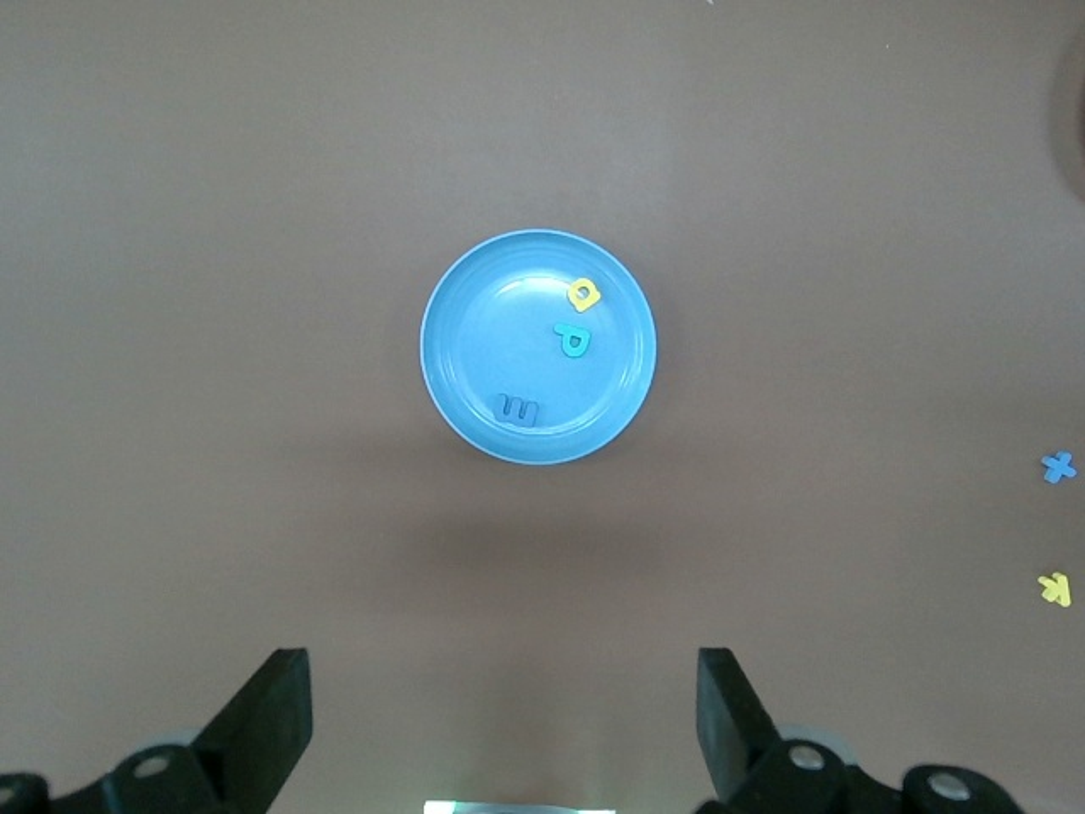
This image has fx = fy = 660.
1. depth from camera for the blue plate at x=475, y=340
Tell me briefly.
From where the picture was taken, the blue plate at x=475, y=340 is about 56.3 cm away.
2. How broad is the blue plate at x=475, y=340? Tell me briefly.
The width across the blue plate at x=475, y=340 works out to 19.8 cm.
